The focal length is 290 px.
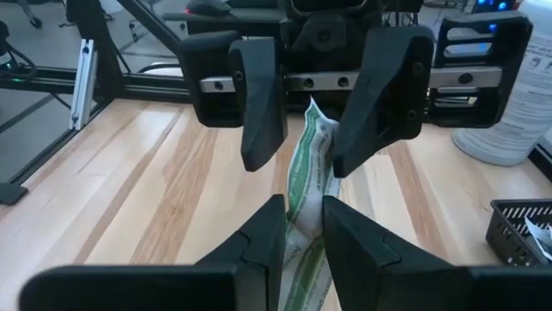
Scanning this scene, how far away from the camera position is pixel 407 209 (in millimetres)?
359

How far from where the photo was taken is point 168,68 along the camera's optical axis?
0.627m

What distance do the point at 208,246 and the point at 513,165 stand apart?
46.7 cm

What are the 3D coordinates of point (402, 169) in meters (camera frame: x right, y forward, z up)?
(0.186, 0.419, -0.020)

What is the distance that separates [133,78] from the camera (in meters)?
0.551

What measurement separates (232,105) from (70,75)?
1.789 feet

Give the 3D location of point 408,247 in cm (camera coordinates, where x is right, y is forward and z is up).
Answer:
(3.1, 6.6, -2.1)

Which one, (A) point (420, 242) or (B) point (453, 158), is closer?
(A) point (420, 242)

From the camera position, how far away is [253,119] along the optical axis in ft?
0.403

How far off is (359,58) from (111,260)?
11.66 inches

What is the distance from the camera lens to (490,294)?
0.036m

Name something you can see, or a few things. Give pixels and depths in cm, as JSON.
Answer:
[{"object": "pale-green wrapped strip", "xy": [304, 175], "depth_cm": 10.3}]

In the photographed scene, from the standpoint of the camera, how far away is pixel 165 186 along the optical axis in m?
0.371

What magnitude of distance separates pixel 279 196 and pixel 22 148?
48.8 cm

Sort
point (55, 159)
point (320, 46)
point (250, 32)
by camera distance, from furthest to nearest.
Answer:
point (250, 32) > point (55, 159) > point (320, 46)

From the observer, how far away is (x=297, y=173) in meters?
0.104

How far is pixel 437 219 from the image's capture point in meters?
0.348

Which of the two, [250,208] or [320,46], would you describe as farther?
[250,208]
